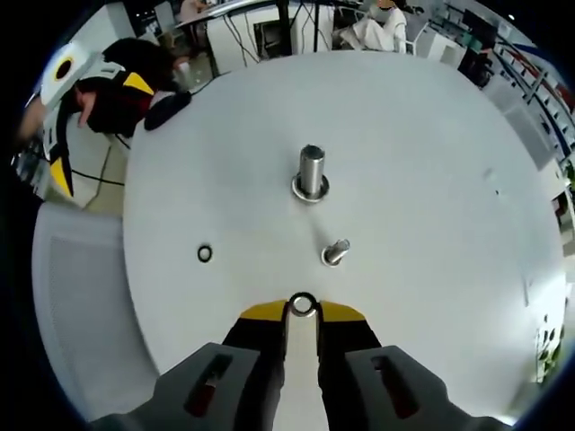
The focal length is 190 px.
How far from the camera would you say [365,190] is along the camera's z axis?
0.643ft

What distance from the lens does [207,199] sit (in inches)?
7.92

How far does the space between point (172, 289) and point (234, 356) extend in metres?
0.16

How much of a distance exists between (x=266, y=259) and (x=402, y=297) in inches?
5.54

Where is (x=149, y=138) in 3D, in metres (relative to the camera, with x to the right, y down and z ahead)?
(-0.264, -0.148, 0.253)

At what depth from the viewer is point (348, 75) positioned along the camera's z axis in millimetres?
283

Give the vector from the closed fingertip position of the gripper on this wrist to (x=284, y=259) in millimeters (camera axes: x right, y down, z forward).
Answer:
(-13, -24, 50)

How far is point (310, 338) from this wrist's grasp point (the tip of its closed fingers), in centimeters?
5.4

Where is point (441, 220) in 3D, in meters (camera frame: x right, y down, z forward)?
(0.179, 0.001, 0.181)

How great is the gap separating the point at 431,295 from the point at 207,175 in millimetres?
292

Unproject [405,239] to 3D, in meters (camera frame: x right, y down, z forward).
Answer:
(0.118, 0.021, 0.176)

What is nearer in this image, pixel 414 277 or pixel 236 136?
pixel 414 277

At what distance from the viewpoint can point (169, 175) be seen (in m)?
0.22

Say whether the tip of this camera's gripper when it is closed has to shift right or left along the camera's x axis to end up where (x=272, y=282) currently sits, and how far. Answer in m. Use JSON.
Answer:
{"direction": "left", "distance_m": 0.023}

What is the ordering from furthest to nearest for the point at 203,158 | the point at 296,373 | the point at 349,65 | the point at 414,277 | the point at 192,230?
the point at 349,65, the point at 203,158, the point at 192,230, the point at 414,277, the point at 296,373

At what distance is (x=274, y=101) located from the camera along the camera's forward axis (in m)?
0.25

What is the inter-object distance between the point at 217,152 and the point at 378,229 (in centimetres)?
21.3

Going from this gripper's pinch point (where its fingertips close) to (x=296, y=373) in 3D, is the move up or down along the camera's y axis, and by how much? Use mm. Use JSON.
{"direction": "down", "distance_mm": 84}

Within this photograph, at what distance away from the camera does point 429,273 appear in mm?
162

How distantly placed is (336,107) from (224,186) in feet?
0.65

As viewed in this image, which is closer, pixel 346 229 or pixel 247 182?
pixel 346 229

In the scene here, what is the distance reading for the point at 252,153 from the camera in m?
0.22

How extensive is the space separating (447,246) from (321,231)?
0.16 meters

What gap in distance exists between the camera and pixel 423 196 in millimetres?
192

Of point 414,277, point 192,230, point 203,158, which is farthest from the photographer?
point 203,158

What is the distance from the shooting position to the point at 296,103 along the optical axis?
250mm

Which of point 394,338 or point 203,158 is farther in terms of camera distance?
point 203,158
